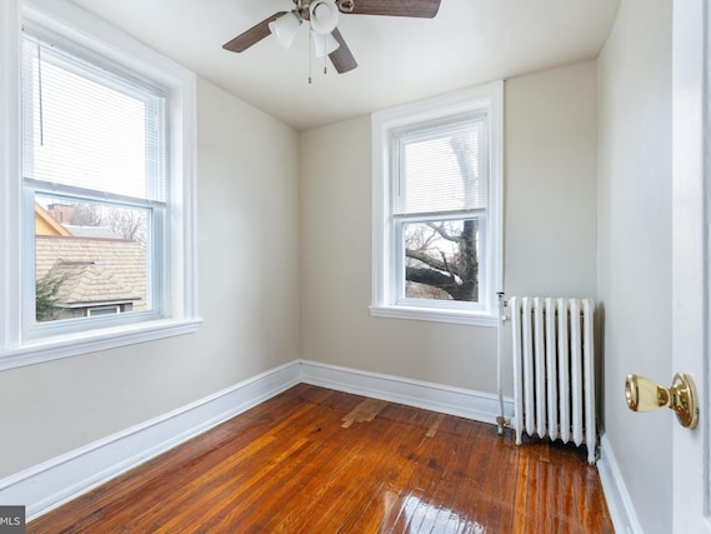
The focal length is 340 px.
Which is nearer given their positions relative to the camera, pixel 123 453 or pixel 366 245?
pixel 123 453

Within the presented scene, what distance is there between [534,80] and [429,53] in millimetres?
816

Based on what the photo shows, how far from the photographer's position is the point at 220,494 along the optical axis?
5.68 feet

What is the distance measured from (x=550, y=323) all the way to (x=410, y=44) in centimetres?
188

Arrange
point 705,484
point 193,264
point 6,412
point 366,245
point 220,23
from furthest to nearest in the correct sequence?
1. point 366,245
2. point 193,264
3. point 220,23
4. point 6,412
5. point 705,484

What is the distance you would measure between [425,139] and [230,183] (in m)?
1.64

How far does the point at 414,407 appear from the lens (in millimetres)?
2805

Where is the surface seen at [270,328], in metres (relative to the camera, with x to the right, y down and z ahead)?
(-0.77, 0.55, 3.03)

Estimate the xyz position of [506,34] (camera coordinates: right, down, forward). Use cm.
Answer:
(86, -133, 200)

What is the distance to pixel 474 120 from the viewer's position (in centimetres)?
268

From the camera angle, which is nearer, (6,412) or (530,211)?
(6,412)

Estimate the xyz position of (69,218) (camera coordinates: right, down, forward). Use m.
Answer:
(-1.57, -0.27, 1.79)

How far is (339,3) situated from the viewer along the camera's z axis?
61.7 inches

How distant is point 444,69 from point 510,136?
67cm

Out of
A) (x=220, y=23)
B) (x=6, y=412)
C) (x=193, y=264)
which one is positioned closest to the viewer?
(x=6, y=412)

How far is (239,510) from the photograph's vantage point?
163 centimetres

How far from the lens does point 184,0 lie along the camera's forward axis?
1674mm

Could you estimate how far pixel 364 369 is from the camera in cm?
307

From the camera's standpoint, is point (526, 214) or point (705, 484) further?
point (526, 214)

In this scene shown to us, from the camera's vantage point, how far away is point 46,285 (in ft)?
5.53

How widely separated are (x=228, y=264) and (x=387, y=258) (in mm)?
1351

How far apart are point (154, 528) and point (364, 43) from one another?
2.75 meters

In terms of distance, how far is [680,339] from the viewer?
23.3 inches
